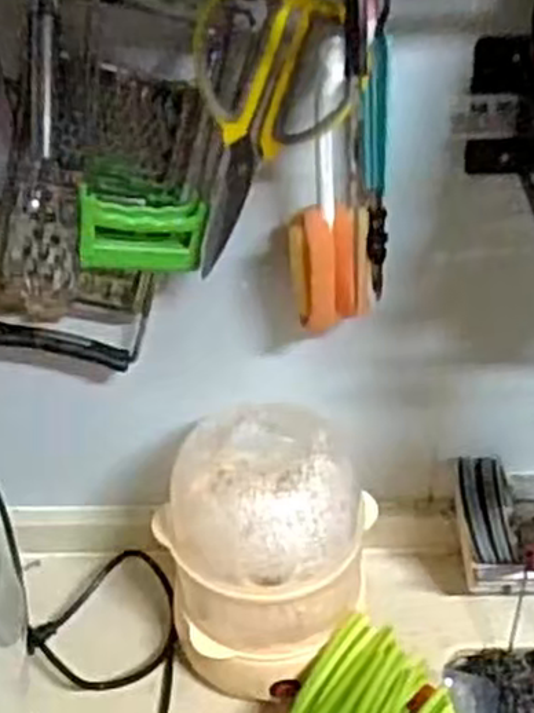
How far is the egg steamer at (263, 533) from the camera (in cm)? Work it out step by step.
Endpoints: (265, 402), (263, 700)
Physical size ≈ 21.2 cm
Size in pixels = sqrt((265 - 263)^2 + (700 - 402)^2) = 298 px
Focal length ≈ 950 px
Depth = focal length * physical size / size in pixels = 950 * 21.2 / 298 = 67.6 cm
